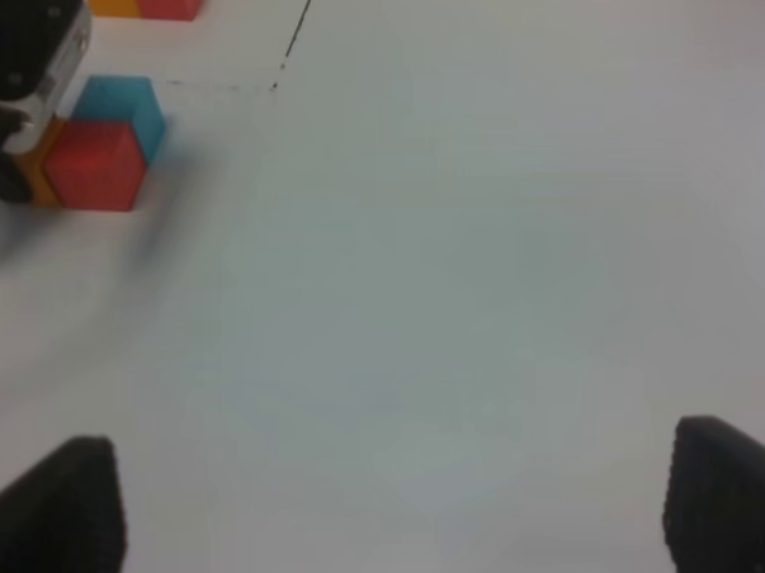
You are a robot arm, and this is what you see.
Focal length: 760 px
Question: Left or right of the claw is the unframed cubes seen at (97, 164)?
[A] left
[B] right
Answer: [A]

